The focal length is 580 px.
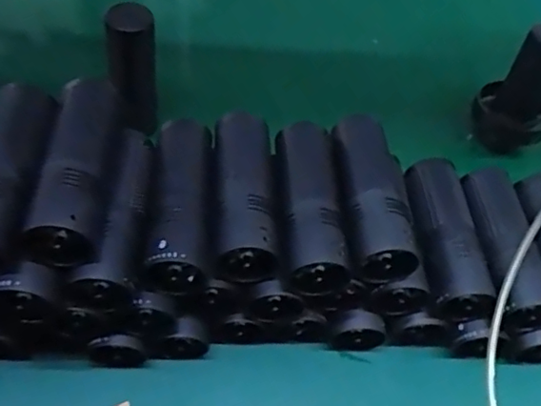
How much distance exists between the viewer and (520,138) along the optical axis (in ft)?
2.589

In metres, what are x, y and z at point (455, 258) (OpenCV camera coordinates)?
(0.173, 0.052, 0.550)

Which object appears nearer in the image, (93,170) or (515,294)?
(93,170)

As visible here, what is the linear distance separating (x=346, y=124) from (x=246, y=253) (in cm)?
18.6

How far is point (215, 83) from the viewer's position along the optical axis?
2.769 ft

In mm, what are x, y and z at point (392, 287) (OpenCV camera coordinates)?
(110, 76, 529)

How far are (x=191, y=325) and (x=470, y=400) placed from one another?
269mm

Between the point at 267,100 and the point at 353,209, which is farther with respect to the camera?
the point at 267,100

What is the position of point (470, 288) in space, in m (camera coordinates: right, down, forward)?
(0.179, 0.077, 0.530)

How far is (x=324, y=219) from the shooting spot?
49.2 cm

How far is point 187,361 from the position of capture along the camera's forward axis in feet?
1.862

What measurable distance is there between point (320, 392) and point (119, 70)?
42.4 cm

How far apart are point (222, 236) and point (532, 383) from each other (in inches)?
13.87

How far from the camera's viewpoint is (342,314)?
564 millimetres

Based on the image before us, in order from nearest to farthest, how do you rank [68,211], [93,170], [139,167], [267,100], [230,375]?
[68,211] → [93,170] → [139,167] → [230,375] → [267,100]

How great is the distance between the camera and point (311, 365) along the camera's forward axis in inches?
22.76

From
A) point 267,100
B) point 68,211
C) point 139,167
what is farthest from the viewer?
point 267,100

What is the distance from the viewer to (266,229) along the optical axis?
48.7 centimetres

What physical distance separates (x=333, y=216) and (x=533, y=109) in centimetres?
40.0

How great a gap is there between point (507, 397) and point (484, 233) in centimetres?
16.1

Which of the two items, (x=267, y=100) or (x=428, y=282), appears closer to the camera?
(x=428, y=282)

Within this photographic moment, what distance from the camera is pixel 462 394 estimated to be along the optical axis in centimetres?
55.5

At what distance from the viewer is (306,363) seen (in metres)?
0.579
